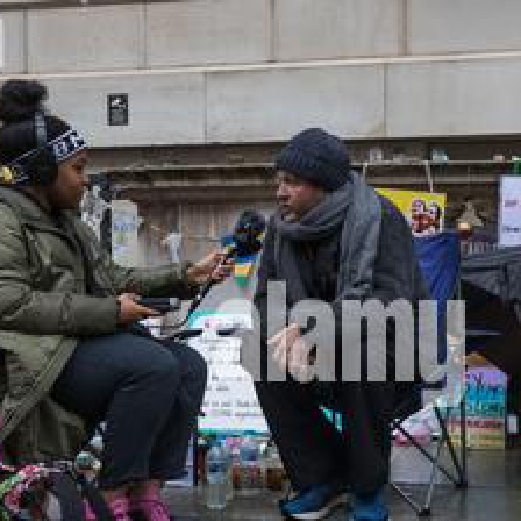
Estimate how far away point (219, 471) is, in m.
5.297
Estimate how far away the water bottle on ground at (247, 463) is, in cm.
539.5
